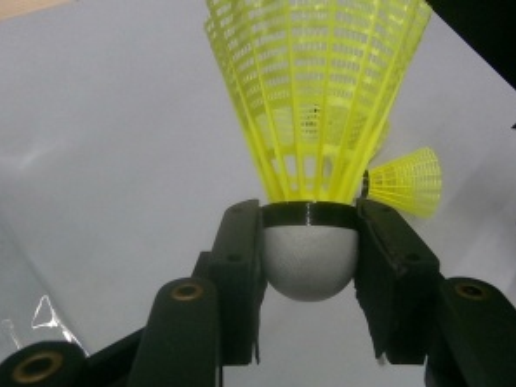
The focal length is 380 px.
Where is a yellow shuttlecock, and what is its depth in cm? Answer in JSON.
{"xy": [402, 183], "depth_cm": 32.8}
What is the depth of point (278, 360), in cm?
27.8
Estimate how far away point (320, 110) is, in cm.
9.2
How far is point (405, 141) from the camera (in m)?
0.40
